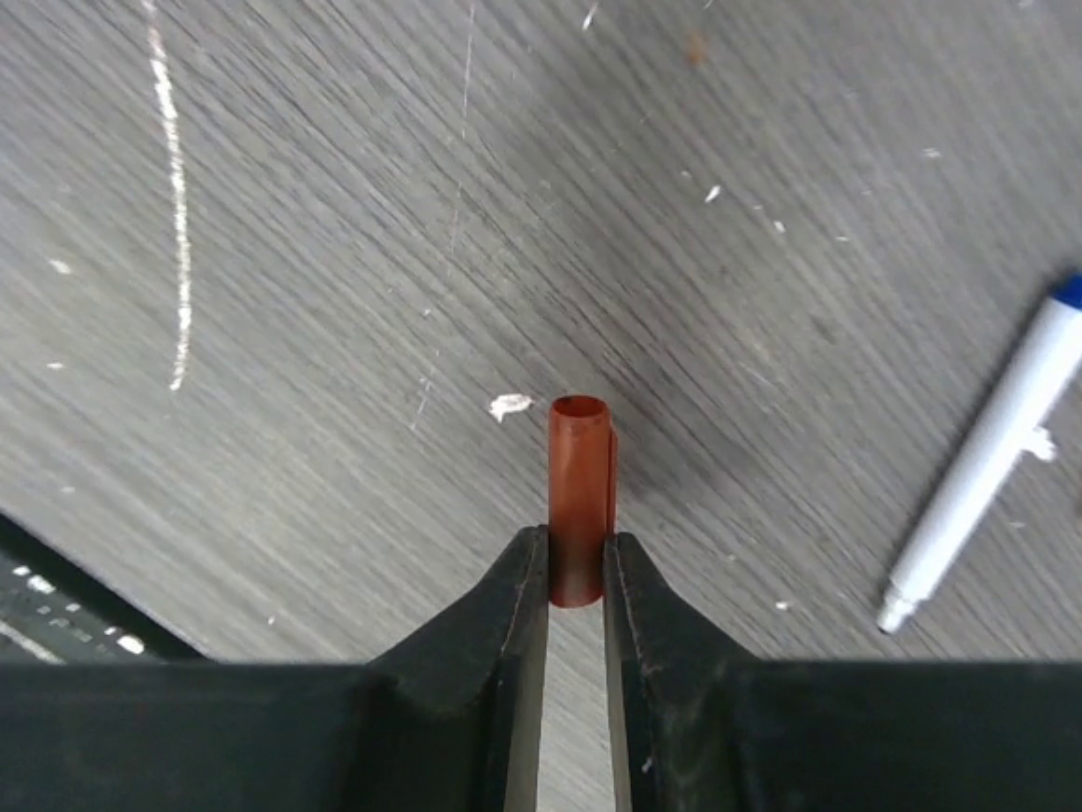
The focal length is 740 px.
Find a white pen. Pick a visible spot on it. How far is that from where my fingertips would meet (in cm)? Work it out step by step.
Where the fingertips would meet: at (576, 544), depth: about 14.9 cm
White pen: at (1071, 322), depth: about 12.6 cm
Forward = object depth - fingertip depth = 12.6 - 14.9 = -2.3 cm
Right of the fingertips: about 8.7 cm
Down from the fingertips: about -4.1 cm
Total distance = sqrt(forward^2 + right^2 + down^2) = sqrt((-2.3)^2 + 8.7^2 + (-4.1)^2) = 9.9 cm
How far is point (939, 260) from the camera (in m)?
0.131
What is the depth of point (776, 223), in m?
0.130
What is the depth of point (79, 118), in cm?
13.0
